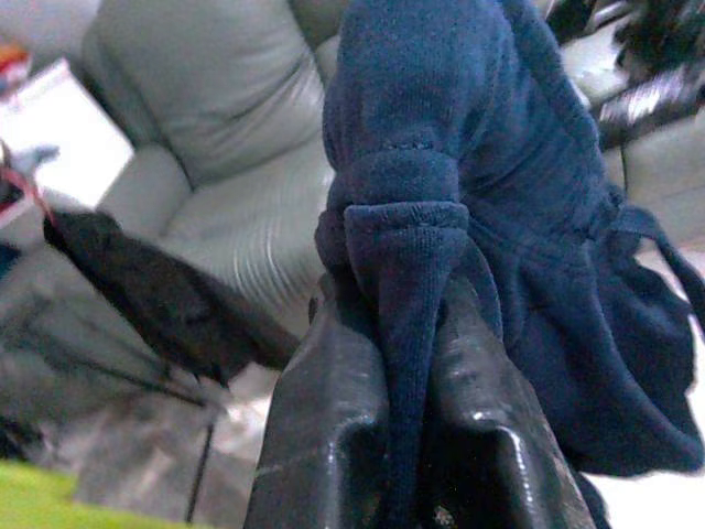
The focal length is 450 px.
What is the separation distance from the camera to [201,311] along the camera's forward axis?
25.34 inches

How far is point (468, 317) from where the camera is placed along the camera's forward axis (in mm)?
68

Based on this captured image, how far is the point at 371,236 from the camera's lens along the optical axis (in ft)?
0.227

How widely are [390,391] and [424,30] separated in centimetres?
6.2

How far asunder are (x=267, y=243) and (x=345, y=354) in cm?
91.2

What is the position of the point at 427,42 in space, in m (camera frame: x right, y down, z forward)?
(0.013, -0.039, 0.078)

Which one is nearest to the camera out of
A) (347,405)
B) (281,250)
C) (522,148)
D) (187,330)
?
(347,405)

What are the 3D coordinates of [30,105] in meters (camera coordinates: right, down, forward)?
(-0.770, -0.375, 1.056)

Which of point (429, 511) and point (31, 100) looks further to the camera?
point (31, 100)

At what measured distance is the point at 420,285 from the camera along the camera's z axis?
0.065m

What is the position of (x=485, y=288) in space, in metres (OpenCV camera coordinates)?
(0.029, 0.005, 0.101)

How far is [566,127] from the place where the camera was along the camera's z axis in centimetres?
11.4

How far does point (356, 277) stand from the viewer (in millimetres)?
76

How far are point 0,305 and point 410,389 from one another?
131.6 centimetres

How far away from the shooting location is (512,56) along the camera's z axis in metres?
0.098

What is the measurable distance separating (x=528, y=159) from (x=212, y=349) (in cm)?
67.2

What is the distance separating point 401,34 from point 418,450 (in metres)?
0.069

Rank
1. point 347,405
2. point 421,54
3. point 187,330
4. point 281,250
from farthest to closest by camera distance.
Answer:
1. point 281,250
2. point 187,330
3. point 421,54
4. point 347,405

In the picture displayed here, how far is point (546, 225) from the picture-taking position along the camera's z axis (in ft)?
0.409

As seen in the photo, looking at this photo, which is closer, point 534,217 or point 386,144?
point 386,144

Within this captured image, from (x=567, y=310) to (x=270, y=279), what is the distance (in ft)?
2.765

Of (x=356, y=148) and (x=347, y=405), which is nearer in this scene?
(x=347, y=405)

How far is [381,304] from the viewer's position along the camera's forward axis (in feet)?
0.221
